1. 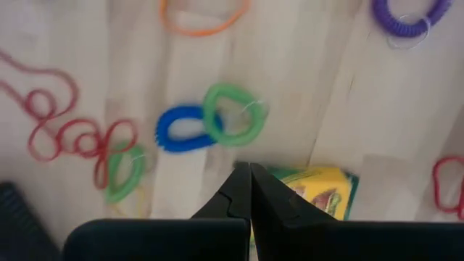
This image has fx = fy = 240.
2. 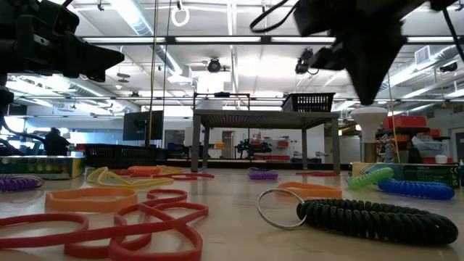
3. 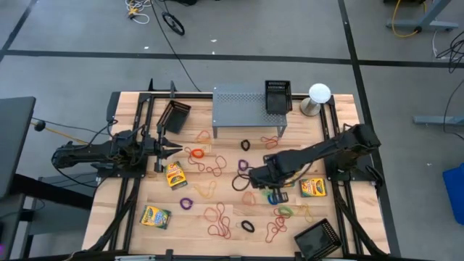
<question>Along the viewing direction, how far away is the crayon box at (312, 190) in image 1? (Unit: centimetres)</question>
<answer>19.3 cm</answer>
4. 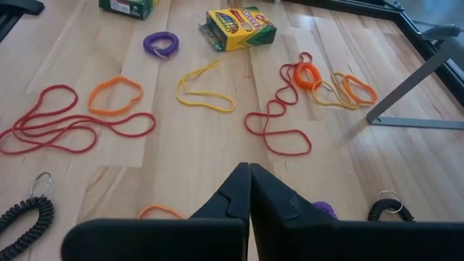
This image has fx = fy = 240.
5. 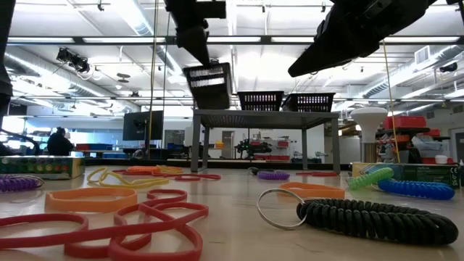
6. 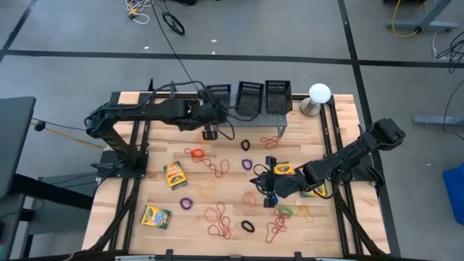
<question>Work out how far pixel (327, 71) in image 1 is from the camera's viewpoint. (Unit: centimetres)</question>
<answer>18.8 cm</answer>
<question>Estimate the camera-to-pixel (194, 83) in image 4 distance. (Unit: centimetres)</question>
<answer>32.1 cm</answer>
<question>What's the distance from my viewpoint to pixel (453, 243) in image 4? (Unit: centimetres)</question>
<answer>3.4 cm</answer>
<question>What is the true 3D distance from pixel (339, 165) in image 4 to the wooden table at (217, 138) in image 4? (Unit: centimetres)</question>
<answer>15.6 cm</answer>
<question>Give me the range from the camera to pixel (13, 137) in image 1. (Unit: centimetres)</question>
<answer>21.1 cm</answer>
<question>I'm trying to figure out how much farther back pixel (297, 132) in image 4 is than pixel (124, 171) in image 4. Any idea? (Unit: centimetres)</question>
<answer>7.4 cm</answer>
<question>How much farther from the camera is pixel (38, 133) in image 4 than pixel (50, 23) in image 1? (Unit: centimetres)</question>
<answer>5.9 cm</answer>
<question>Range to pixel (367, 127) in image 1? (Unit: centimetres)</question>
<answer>20.3 cm</answer>
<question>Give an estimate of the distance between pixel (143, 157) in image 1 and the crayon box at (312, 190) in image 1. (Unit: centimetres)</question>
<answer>15.0 cm</answer>
